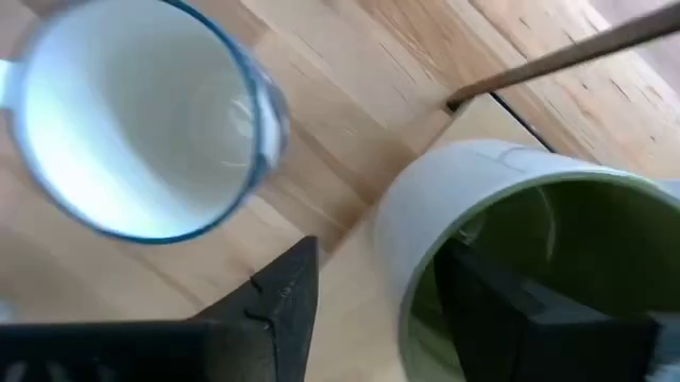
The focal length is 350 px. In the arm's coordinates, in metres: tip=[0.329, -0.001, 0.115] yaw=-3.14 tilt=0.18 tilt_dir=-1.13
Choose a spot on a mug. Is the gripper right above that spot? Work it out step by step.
Mug: at (510, 255)
Going straight down, the gripper lands at: (378, 218)
Error right in the image ~ 0.065 m
Error up in the image ~ -0.023 m
Image right, in the arm's axes = (cos(yaw), sin(yaw)) = (cos(-3.14), sin(-3.14)) = (-1.000, -0.002)
Image up, in the arm's axes = (-sin(yaw), cos(yaw)) = (0.002, -1.000)
Move = error right * image right + error up * image up = 0.065 * (-1.000, -0.002) + (-0.023) * (0.002, -1.000) = (-0.065, 0.023) m
Goal = tip + move = (0.329, -0.001) + (-0.065, 0.023) = (0.264, 0.022) m
Length of the move = sqrt((-0.065)**2 + 0.023**2) = 0.069 m
Lined up (within 0.02 m)? 0.069 >= 0.02, so no
